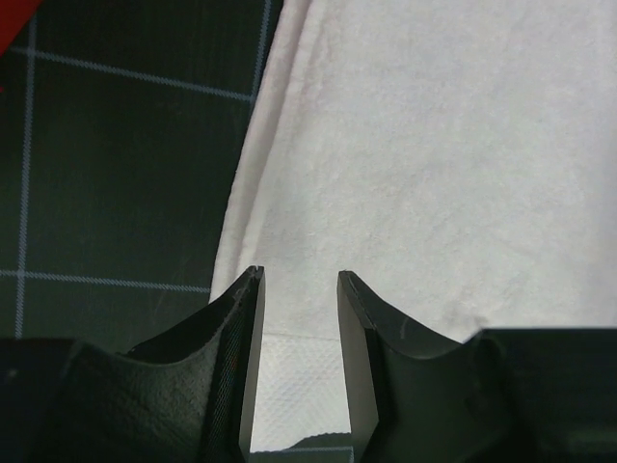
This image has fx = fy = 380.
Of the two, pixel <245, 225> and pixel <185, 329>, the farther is pixel <245, 225>.
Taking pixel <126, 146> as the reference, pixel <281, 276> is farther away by 0.032 m.
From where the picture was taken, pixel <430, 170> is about 0.230 m away.
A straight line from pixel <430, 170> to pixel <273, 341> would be 0.141 m long.
